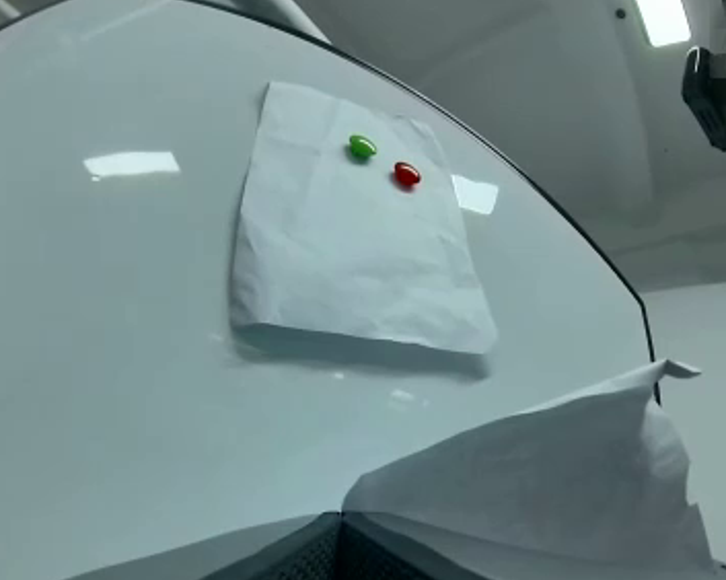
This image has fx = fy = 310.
The camera depth at point (85, 247) is 15.1 cm.
The camera depth at point (500, 245) is 33.8 cm.
The camera depth at point (266, 344) is 17.2 cm.
The camera depth at point (177, 408) is 13.4 cm.
The camera depth at point (112, 142) is 19.4 cm.
The camera depth at point (122, 517) is 9.5 cm.
The camera sees point (260, 502) at a depth of 12.7 cm.
